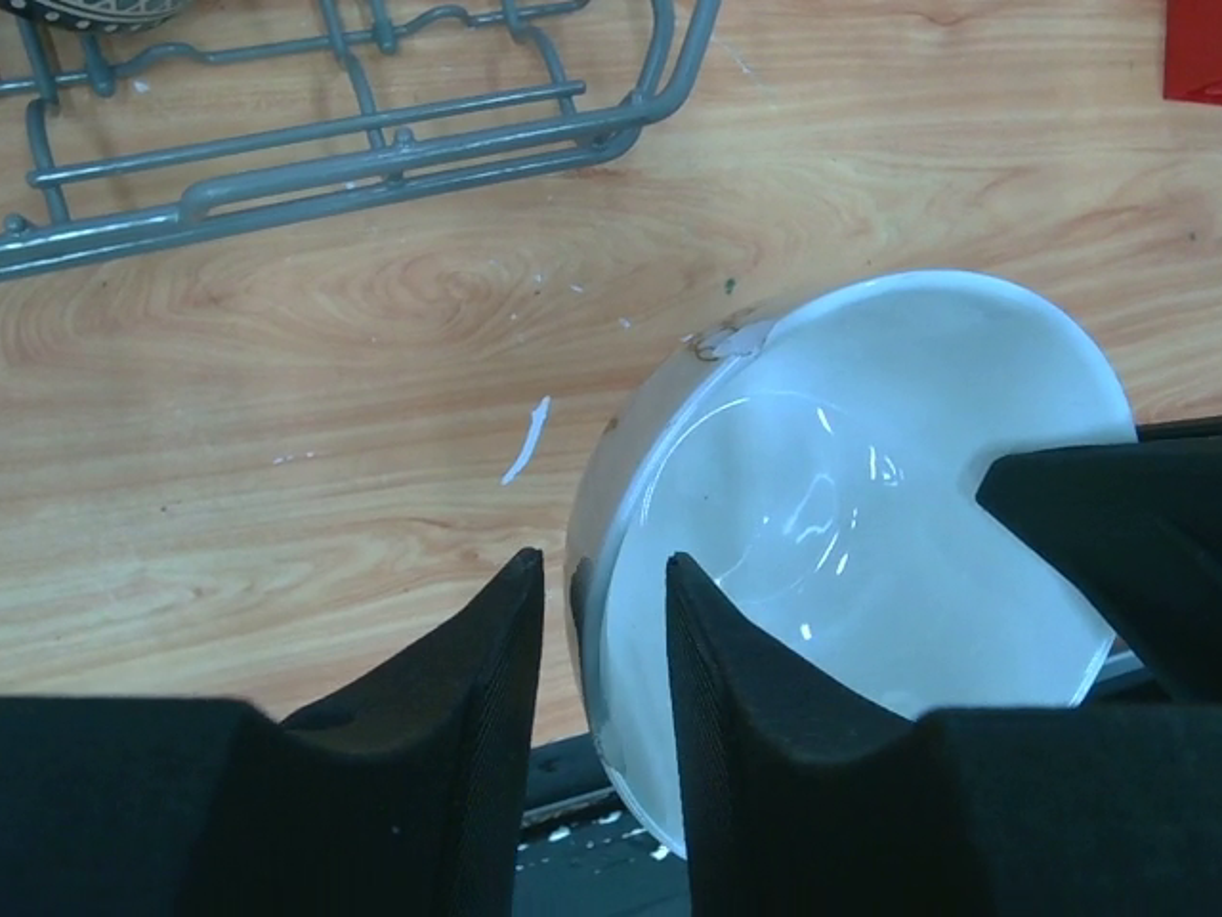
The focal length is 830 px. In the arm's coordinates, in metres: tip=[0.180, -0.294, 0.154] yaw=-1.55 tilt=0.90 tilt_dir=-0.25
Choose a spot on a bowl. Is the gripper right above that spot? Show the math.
Bowl: pixel (800, 447)
Spot straight below the gripper: (474, 510)
Offset right in the image ≈ 0.056 m
Offset up in the image ≈ 0.023 m
Image right, in the arm's axes = (cos(yaw), sin(yaw)) = (cos(-1.55), sin(-1.55)) = (0.021, -1.000)
Image up, in the arm's axes = (-sin(yaw), cos(yaw)) = (1.000, 0.021)
Move = offset right × image right + offset up × image up = 0.056 × (0.021, -1.000) + 0.023 × (1.000, 0.021) = (0.024, -0.056) m
Target = tip + move = (0.180, -0.294) + (0.024, -0.056) = (0.204, -0.350) m
Length of the move = √(0.024² + (-0.056)²) = 0.061 m
Lined up (within 0.02 m)? 0.061 ≥ 0.02, so no
